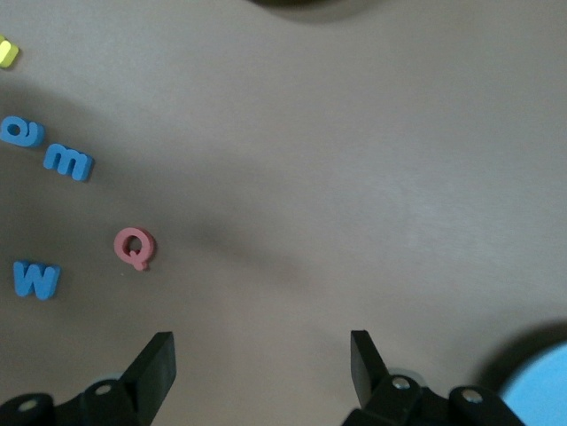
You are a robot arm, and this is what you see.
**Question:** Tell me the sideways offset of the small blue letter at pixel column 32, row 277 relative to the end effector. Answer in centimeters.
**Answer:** 21.5cm to the left

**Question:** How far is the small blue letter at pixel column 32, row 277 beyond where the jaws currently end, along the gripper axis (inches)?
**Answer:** About 5.6in

